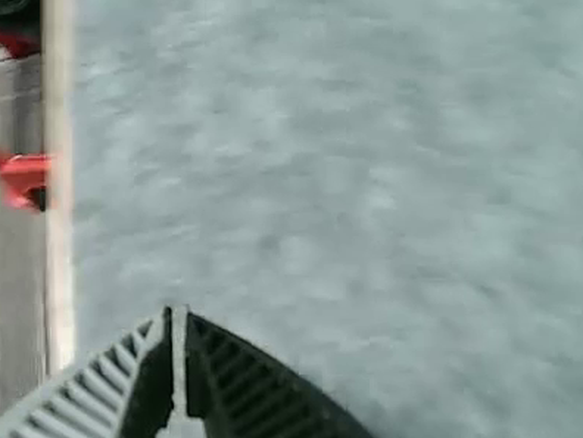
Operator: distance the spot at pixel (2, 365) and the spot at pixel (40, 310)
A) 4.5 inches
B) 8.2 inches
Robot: A
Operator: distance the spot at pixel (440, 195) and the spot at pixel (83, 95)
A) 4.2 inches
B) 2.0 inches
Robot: A
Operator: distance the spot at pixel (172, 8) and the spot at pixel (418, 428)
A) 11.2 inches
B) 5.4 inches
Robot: B
